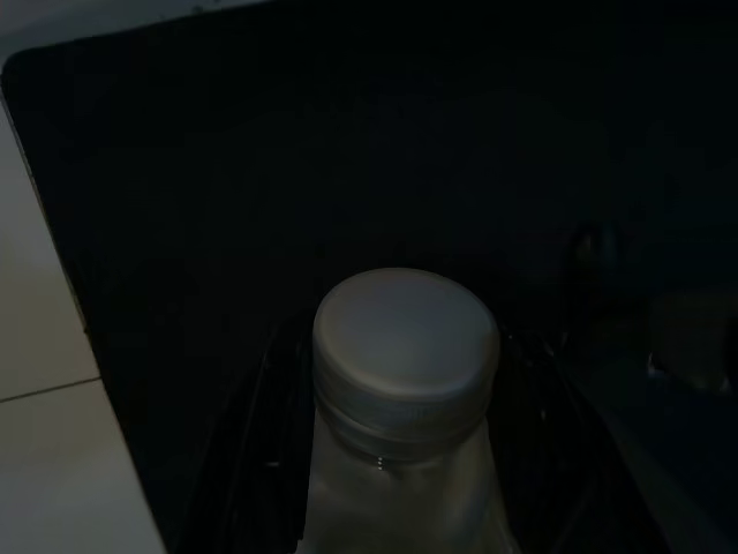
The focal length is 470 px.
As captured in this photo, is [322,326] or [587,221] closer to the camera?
[322,326]

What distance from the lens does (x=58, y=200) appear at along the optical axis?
0.526 metres

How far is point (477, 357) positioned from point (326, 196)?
1.585ft

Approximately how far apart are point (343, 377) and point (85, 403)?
60.3 cm

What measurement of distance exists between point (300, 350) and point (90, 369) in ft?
1.927

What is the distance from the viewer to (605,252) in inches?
22.85

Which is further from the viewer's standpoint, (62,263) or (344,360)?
(62,263)

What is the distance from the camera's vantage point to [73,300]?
0.548m

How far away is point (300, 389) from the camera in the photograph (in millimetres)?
76

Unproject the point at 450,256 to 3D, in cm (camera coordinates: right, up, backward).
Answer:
(9.4, 2.1, -57.2)

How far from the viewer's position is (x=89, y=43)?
1.661 ft

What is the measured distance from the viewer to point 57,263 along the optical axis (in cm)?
54.2

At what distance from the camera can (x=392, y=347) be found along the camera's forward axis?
0.081 m

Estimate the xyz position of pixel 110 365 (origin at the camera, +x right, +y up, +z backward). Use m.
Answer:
(-0.314, -0.109, -0.556)

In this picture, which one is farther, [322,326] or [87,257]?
[87,257]

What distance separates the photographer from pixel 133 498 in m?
0.573
